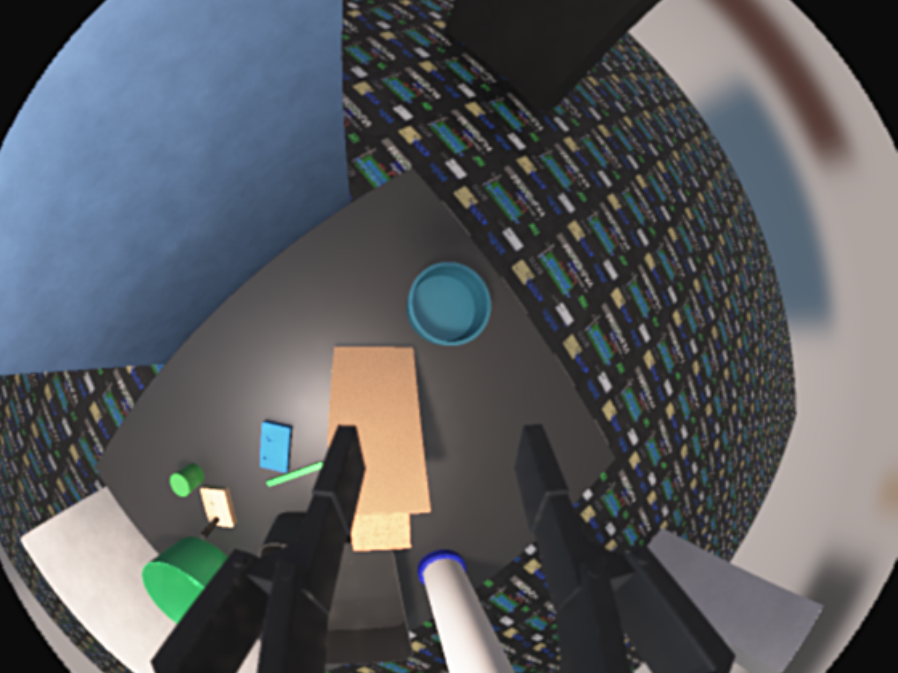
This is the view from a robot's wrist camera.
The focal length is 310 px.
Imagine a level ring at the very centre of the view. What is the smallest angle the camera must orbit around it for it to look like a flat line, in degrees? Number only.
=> 75
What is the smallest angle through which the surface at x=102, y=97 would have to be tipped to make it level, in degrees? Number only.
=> 90
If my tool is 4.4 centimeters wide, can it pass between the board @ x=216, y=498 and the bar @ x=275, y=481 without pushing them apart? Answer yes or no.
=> yes
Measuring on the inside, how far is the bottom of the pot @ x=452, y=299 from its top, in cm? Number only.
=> 5.1
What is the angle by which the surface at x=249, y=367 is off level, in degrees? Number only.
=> 0
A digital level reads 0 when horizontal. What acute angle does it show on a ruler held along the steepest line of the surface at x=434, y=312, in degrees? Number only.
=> 0
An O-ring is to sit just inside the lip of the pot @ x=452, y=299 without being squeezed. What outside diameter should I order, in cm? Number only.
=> 11.1
